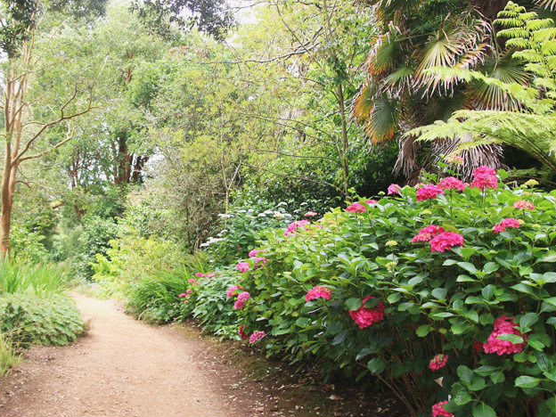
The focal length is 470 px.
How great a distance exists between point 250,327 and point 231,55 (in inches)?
197

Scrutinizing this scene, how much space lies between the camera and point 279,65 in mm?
7057

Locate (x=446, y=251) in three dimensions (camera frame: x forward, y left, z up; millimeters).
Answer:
(2044, -700, -178)

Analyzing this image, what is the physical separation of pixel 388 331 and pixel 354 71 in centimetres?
495

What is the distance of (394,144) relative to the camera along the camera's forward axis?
670cm

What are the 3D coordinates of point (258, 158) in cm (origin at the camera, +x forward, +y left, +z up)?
(760, 33, 82)

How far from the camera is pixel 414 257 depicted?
2076mm

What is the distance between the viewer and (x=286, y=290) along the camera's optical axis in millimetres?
3242

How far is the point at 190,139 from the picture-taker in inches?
377

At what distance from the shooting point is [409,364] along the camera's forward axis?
2.24 m

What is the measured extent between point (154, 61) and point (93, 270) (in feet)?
23.1

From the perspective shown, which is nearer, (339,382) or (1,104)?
(339,382)

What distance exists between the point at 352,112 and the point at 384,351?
4.56 m

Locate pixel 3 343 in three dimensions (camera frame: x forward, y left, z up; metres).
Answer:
(3.76, 2.28, -1.12)

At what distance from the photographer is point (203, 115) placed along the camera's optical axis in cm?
928

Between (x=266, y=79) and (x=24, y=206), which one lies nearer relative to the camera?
(x=266, y=79)

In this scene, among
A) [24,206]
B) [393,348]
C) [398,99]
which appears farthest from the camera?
[24,206]

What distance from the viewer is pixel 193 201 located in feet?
30.2

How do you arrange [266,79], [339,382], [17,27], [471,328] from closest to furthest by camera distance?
[471,328] < [339,382] < [17,27] < [266,79]

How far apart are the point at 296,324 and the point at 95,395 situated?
178 centimetres

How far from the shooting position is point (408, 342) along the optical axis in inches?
93.9

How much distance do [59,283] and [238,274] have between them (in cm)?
299

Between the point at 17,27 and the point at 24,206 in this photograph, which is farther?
the point at 24,206
